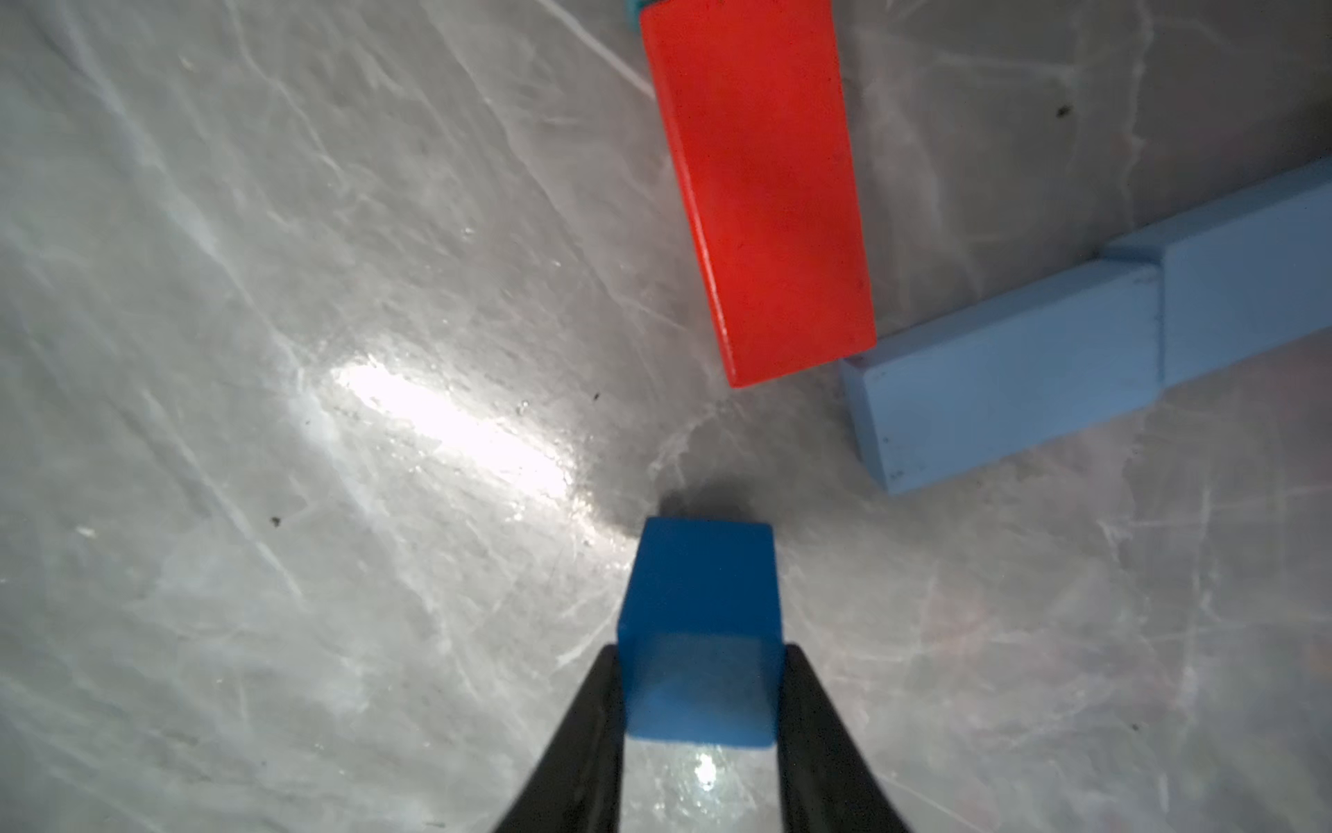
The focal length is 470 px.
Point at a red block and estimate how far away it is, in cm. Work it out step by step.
Pixel: (742, 59)
Opposite edges: (683, 197), (851, 161)
Span in pixels = √((851 - 683)² + (197 - 161)²) = 172 px
Physical span ≈ 2.9 cm
Depth = focal length · physical span / span in pixels = 470 · 2.9 / 172 = 7.9 cm
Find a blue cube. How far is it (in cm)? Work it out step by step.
Pixel: (700, 617)
Opposite edges: (618, 625), (781, 637)
Span in pixels = √((781 - 618)² + (637 - 625)²) = 163 px
Physical span ≈ 3.0 cm
Depth = focal length · physical span / span in pixels = 470 · 3.0 / 163 = 8.7 cm
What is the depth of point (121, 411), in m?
0.099
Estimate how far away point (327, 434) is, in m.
0.103
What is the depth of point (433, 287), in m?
0.096
